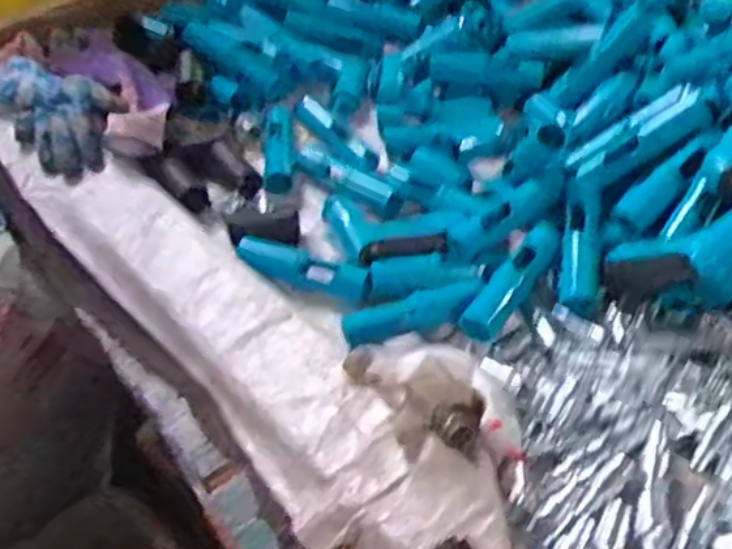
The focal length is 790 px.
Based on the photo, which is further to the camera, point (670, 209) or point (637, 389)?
point (670, 209)

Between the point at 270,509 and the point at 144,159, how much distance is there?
0.39 m

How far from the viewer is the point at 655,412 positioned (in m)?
0.56

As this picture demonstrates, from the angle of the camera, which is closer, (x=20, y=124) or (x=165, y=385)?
(x=165, y=385)

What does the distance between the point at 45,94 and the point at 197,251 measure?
0.892 feet

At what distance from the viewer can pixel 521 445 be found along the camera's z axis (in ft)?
1.82

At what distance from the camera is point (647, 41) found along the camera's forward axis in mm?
776

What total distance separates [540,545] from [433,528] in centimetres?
7.3

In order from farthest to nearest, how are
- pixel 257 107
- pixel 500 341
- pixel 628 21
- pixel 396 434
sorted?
pixel 257 107 → pixel 628 21 → pixel 500 341 → pixel 396 434

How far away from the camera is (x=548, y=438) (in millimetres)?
553

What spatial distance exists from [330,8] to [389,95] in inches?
6.45

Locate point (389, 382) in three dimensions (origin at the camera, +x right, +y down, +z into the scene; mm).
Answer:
(16, 68, 504)

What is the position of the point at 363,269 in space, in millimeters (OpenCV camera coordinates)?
(0, -5, 670)

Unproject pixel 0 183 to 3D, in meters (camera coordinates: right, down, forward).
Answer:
(-0.371, -0.095, 0.845)

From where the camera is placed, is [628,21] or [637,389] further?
[628,21]

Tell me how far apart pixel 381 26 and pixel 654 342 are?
53.2 centimetres

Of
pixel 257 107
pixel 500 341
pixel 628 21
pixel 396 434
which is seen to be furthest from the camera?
pixel 257 107

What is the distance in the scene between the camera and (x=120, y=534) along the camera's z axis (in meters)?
0.86

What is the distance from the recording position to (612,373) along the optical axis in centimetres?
58.3

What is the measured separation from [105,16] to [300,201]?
37.3 cm

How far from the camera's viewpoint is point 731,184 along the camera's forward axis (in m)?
0.59

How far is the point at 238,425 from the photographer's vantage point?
0.59 metres

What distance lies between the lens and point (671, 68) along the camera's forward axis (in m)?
0.71
